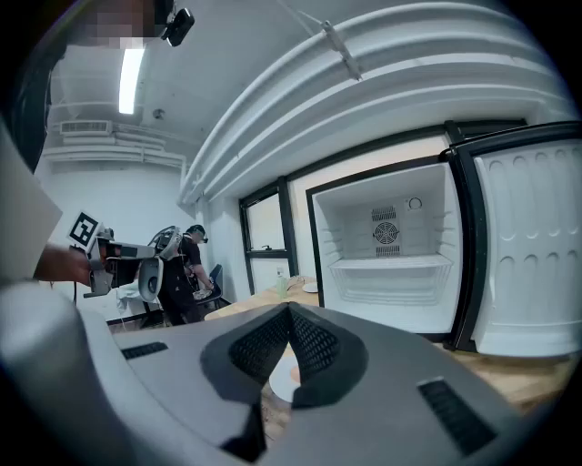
(1) Going by depth from the camera, is the point at 363,255 the nearer one relative to the point at 393,222?
Solution: No
(2) Work out how far the point at 289,281 is from the point at 328,143.
Solution: 113.7 centimeters
(3) The point at 224,122 to the point at 393,222, how far?
Solution: 126.6 centimeters
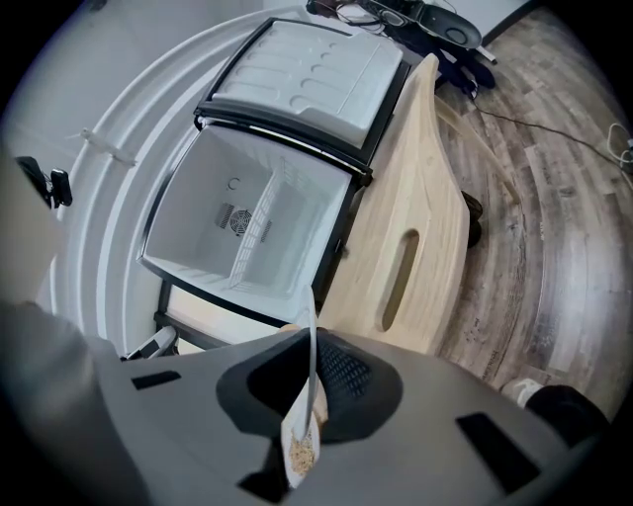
(4) Going by depth from the camera, is the point at 241,138 the nearer one relative to the point at 244,226?
Solution: Yes
(5) Work out how far the point at 284,253 is from the point at 338,254.
Solution: 23.4 centimeters
(6) The point at 244,226 to the point at 241,138, how far?
Solution: 27.8 centimeters
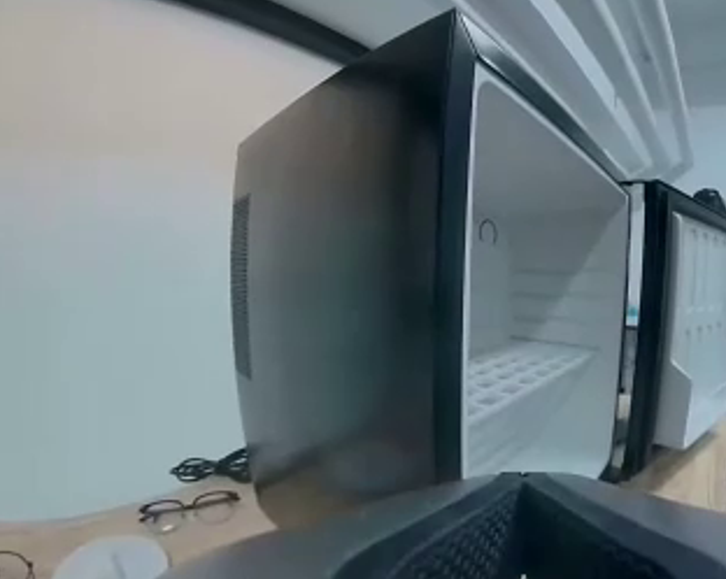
(7) Going by depth from the camera, is the point at 713,52 the nearer one relative to the point at 450,440?
Solution: No
(8) Work out how far the point at 713,52 is from the point at 194,329.
Solution: 366.8 centimeters
(9) The point at 268,180 to the point at 638,324, how far?
Solution: 49.9 centimeters
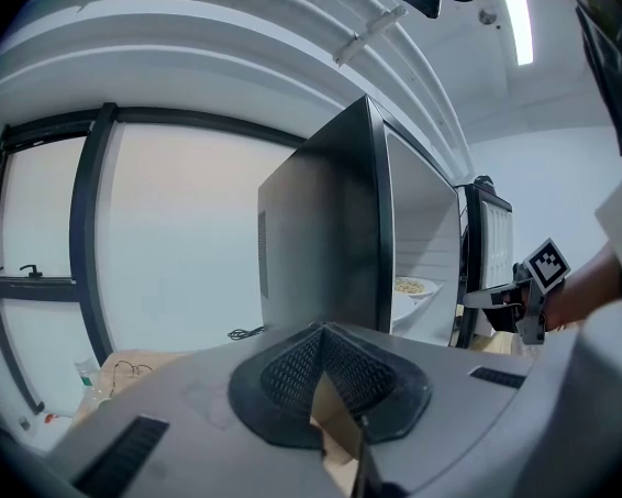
(10) Going by depth from the camera, is the point at 450,151 the nearer one relative to the point at 311,253?
Solution: No
(11) Work out how far the point at 311,253 is from the point at 450,151.
Solution: 211.1 centimeters
(12) The point at 236,113 to the point at 406,305, how far?
Solution: 110.9 centimeters
